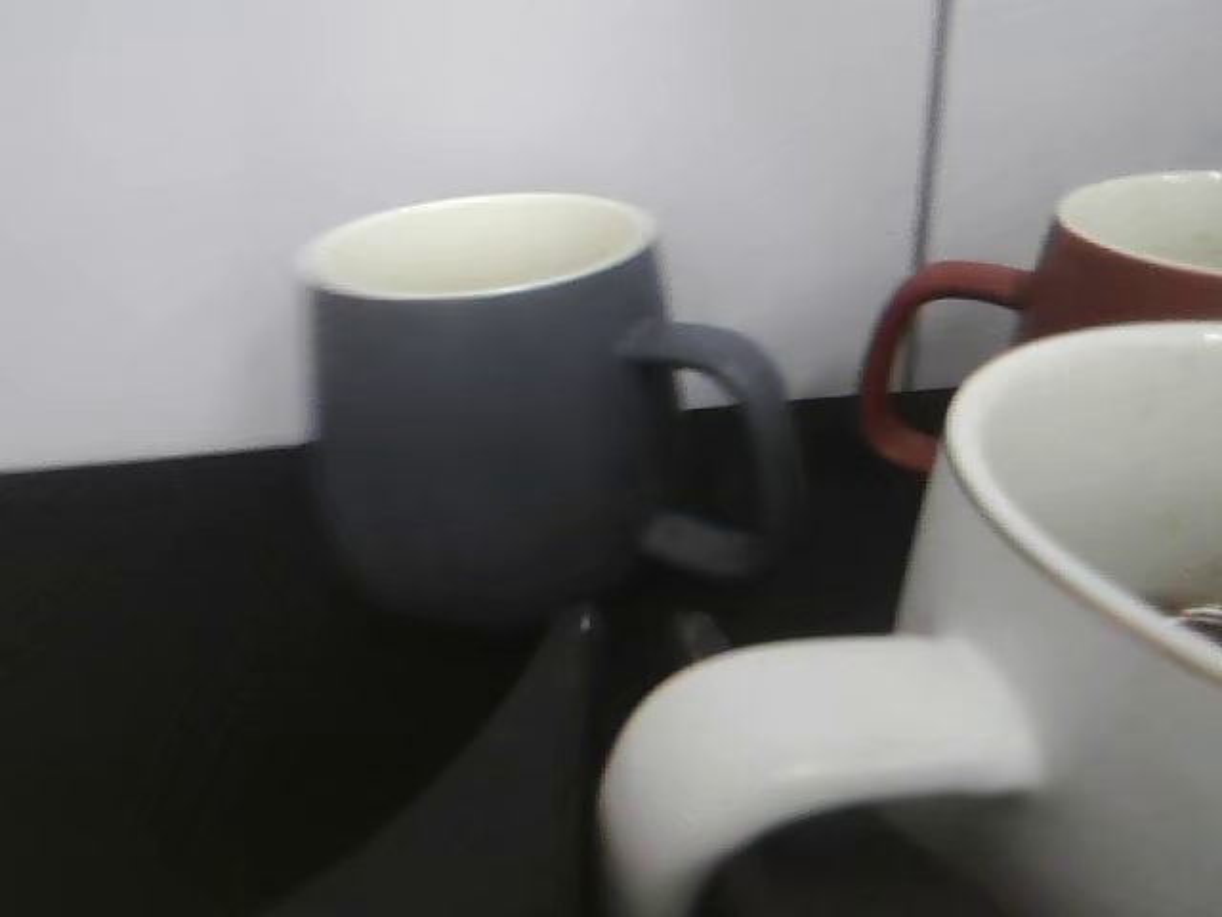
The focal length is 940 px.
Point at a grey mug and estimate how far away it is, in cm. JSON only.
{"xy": [499, 352], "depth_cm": 18.1}
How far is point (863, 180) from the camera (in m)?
0.277
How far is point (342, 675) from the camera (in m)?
0.199
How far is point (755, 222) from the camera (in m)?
0.281
